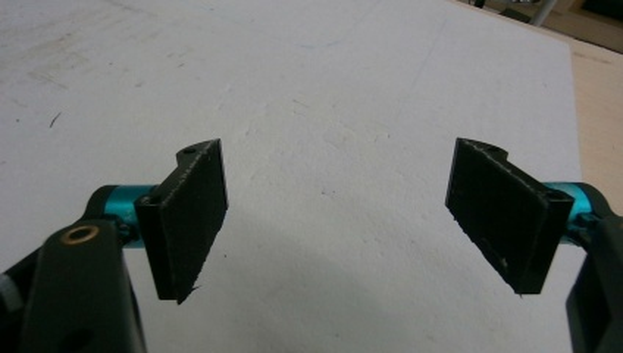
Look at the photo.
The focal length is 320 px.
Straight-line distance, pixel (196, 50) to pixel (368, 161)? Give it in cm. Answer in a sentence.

A straight line from pixel (196, 50) to pixel (368, 161) would be 15.2 cm long.

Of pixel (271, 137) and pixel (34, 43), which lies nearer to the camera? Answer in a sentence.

In the depth comparison of pixel (271, 137) and pixel (34, 43), the closer one is pixel (271, 137).

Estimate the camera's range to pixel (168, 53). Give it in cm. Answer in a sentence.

The distance between the lens and pixel (168, 53) is 22.8 cm.

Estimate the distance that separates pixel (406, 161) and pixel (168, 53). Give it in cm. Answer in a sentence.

The distance of pixel (406, 161) from pixel (168, 53) is about 18.1 cm.

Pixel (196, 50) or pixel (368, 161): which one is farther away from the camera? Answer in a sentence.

Of pixel (196, 50) and pixel (368, 161), the more distant from the viewpoint is pixel (196, 50).

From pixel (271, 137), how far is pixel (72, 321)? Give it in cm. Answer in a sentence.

The 3D distance between pixel (271, 137) and pixel (72, 321) comes to 14.8 cm.

